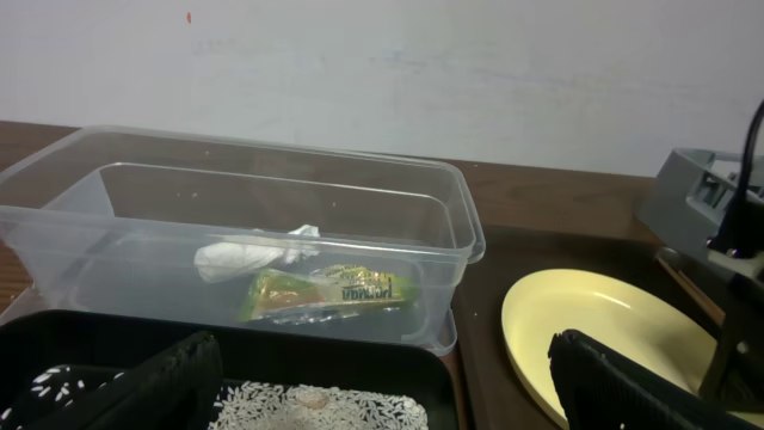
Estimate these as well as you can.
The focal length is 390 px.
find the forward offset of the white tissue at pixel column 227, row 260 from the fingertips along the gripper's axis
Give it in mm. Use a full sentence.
The forward offset of the white tissue at pixel column 227, row 260 from the gripper's fingertips along the gripper's axis is 141 mm.
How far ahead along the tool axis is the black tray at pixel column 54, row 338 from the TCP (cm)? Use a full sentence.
Counting only the direction the gripper points, the black tray at pixel column 54, row 338 is ahead of the jaw tips by 10.9 cm.
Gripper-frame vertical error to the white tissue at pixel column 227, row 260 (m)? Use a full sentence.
For the arm to point straight at the white tissue at pixel column 227, row 260, its up/down shift in the gripper's frame is 0.065 m down.
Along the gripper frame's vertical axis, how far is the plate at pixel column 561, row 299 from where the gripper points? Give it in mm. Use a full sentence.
The gripper's vertical error to the plate at pixel column 561, row 299, expressed in its own frame, is 156 mm down.
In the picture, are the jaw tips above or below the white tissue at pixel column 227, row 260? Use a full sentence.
In the picture, the jaw tips are below the white tissue at pixel column 227, row 260.
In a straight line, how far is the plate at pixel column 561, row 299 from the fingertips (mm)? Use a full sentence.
The gap between the jaw tips and the plate at pixel column 561, row 299 is about 315 mm.
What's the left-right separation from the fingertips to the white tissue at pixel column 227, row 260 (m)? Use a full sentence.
The TCP must translate sideways to align with the white tissue at pixel column 227, row 260, by 0.102 m to the left.
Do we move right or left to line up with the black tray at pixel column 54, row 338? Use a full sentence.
To line up with the black tray at pixel column 54, row 338, the gripper must shift left.
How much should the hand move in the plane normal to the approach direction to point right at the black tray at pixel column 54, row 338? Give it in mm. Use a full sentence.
To line the gripper up with the black tray at pixel column 54, row 338 in its own frame, it should move 205 mm to the left and 102 mm down.
